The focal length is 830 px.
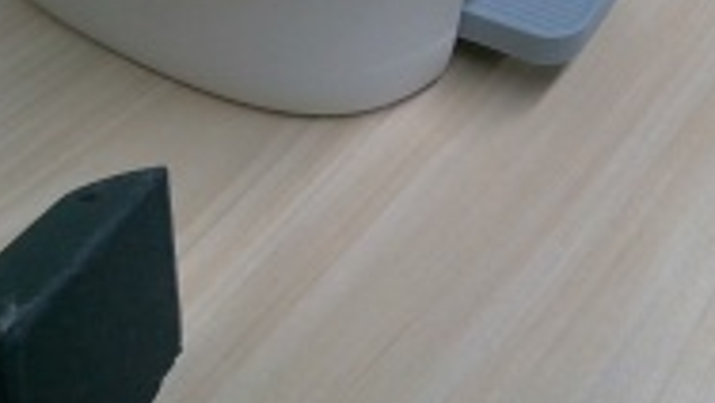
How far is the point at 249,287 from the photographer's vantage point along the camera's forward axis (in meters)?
0.209

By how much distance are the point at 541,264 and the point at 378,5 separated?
7.8 centimetres

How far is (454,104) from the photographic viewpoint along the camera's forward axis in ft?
0.800

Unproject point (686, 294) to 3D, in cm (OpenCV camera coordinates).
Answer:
(8.4, 2.4, 20.7)

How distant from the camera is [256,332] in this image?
20.2 cm

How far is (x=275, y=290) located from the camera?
0.208 meters

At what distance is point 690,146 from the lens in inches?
9.25

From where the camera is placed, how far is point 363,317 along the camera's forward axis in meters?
0.204

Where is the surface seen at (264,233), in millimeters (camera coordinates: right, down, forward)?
(-24, 8, 218)

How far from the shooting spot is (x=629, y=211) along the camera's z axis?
222mm

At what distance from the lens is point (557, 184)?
0.227 meters

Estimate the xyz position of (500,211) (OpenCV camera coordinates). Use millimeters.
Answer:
(39, 2, 222)

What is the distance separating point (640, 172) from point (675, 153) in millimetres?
14

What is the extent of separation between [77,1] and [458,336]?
0.467 ft

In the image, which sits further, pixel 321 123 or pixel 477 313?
pixel 321 123

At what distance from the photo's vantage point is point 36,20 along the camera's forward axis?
0.262 metres

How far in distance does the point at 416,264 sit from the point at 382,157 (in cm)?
3.5

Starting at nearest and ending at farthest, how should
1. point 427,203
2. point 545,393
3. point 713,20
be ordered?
1. point 545,393
2. point 427,203
3. point 713,20

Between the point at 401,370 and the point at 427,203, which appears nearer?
the point at 401,370

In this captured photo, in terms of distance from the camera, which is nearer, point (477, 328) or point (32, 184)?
point (477, 328)

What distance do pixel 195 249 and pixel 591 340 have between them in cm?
10.2

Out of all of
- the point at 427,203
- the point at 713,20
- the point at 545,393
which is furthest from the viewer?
the point at 713,20

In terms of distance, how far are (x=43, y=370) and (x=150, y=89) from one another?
18.3 centimetres
